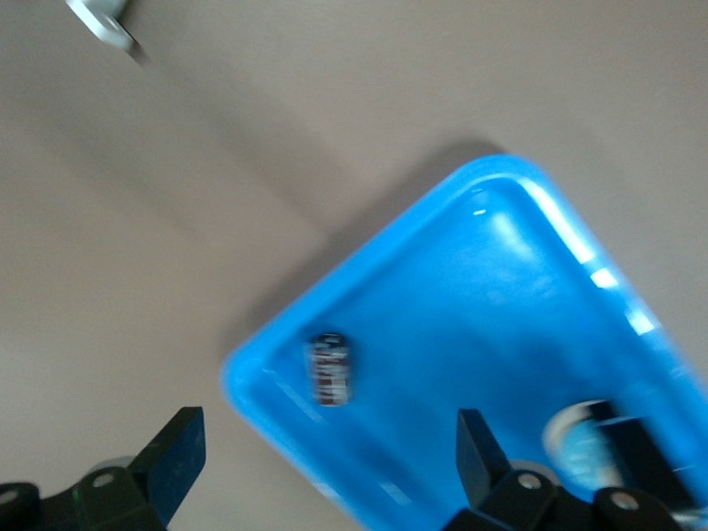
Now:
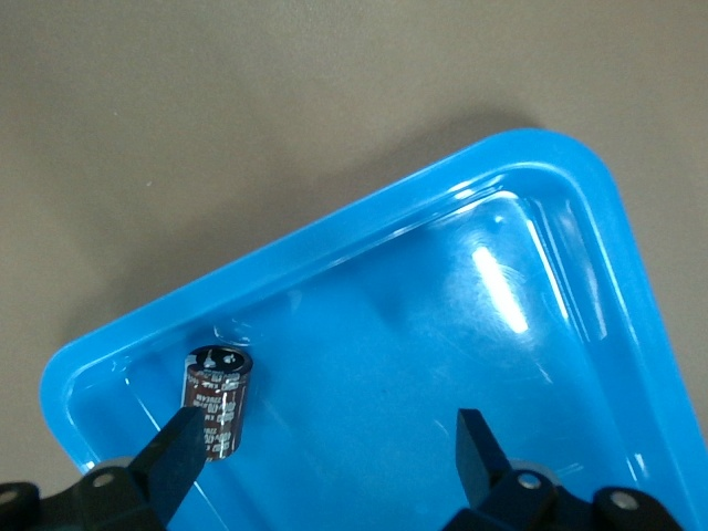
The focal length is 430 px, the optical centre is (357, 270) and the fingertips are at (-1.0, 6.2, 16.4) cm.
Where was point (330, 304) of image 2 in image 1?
[386, 291]
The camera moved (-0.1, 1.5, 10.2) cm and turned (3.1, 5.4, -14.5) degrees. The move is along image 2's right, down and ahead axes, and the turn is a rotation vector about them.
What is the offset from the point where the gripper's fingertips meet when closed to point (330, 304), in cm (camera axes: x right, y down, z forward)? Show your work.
In image 1: (386, 291)
Lens distortion: small, but there's too little parallax to triangulate reliably
Depth by eye ≈ 20.2 cm
Right of the camera = (x − centre x) × depth / focal length = (330 − 357) × 20.2 / 430 = -1.3 cm
Down from the camera = (y − centre y) × depth / focal length = (304 − 270) × 20.2 / 430 = 1.6 cm
From the fingertips = (right, down, depth) − fingertips = (-1.3, 1.6, 20.2) − (-1.0, 6.2, 16.4) = (-0.3, -4.6, 3.8) cm
Between the fingers? no
